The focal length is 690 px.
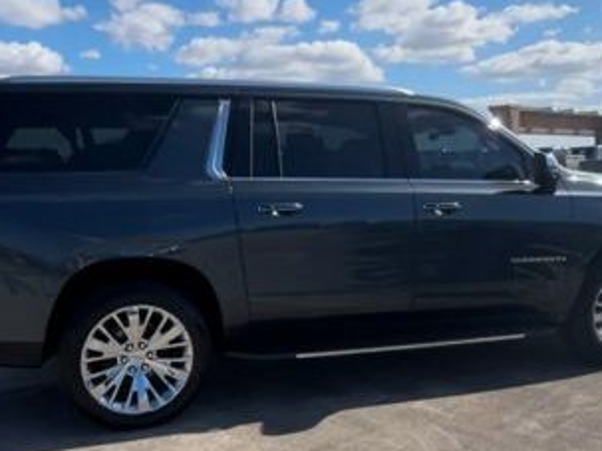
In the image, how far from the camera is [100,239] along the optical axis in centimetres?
369

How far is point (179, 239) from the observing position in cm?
384

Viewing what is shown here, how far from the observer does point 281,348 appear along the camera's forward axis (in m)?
4.12

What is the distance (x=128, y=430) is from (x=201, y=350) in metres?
0.59

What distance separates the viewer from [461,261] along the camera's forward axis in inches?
179

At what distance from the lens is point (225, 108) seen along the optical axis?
13.5ft

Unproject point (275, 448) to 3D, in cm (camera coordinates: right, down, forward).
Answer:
(-14, 117, 359)

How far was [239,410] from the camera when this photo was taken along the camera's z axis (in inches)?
162

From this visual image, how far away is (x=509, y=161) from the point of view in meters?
4.85

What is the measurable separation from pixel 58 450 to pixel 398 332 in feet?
7.01

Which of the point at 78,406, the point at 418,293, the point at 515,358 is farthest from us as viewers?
the point at 515,358

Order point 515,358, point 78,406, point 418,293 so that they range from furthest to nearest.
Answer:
point 515,358, point 418,293, point 78,406

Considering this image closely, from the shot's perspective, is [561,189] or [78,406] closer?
[78,406]

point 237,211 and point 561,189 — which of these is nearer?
point 237,211

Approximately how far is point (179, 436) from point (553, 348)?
3.25 meters

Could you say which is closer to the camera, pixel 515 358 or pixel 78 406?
pixel 78 406

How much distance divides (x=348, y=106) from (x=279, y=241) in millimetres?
1030

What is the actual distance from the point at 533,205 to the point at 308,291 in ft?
5.72

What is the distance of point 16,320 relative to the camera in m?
3.62

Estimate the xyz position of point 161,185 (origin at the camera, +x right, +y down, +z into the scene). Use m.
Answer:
(-0.78, -0.22, 3.88)

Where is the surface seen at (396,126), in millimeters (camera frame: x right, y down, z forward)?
(616, -642, 4540)

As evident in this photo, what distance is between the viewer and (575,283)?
493 centimetres

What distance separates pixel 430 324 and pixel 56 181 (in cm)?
246
